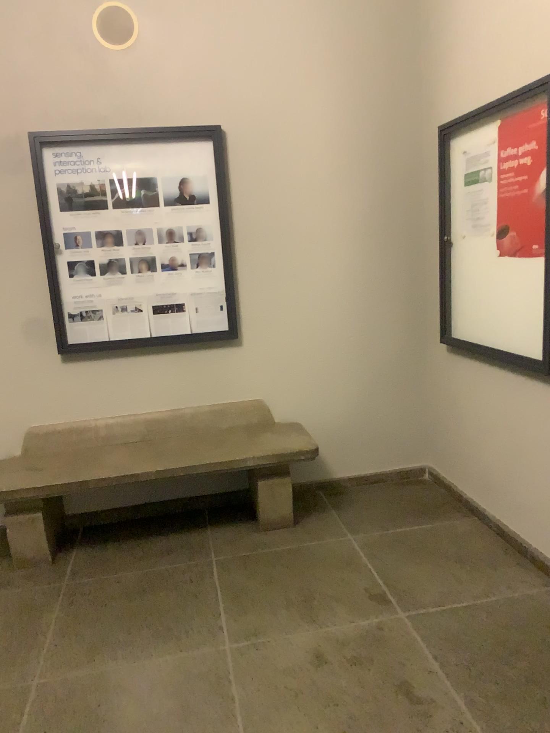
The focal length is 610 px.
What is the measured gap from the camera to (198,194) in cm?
323

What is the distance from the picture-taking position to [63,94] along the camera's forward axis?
3.06 m

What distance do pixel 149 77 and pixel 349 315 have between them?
65.0 inches

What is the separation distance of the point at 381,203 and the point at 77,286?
173 centimetres

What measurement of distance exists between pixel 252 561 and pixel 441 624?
0.93 meters

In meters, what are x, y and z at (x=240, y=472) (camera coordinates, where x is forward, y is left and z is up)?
(3.26, 0.18, -0.61)

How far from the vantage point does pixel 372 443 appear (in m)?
3.66

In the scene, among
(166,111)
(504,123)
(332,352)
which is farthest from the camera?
(332,352)

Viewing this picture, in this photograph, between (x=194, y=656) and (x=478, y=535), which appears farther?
(x=478, y=535)

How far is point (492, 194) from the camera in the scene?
2.74 metres

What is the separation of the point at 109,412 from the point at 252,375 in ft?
2.70

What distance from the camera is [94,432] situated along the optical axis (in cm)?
331

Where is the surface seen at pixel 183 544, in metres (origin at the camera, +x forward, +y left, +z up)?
(3.08, 0.46, -0.94)

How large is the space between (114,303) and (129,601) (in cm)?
151

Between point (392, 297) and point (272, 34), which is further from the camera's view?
point (392, 297)

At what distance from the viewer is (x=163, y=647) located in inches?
89.1

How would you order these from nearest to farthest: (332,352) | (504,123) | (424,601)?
(424,601) → (504,123) → (332,352)

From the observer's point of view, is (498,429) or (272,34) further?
(272,34)

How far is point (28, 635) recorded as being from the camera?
2.41 m

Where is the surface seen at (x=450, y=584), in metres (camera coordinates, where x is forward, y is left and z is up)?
(2.54, -0.74, -0.94)

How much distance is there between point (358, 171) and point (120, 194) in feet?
4.26

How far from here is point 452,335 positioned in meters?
3.29

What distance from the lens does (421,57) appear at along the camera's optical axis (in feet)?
10.9
